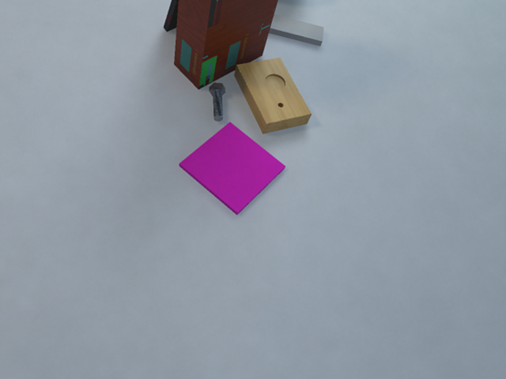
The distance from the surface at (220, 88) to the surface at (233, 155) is 3.2 inches.
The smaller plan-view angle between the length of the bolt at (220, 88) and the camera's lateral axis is 86°.
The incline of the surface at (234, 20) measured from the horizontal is 90°.
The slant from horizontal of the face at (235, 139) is 0°.
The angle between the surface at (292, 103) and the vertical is 90°.
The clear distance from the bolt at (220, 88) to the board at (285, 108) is 0.8 inches.
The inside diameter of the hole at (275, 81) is 0.9 inches.
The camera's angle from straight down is 32°.
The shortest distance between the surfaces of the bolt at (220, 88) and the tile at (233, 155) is 0.3 inches.
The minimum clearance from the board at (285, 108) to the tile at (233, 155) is 0.7 inches.
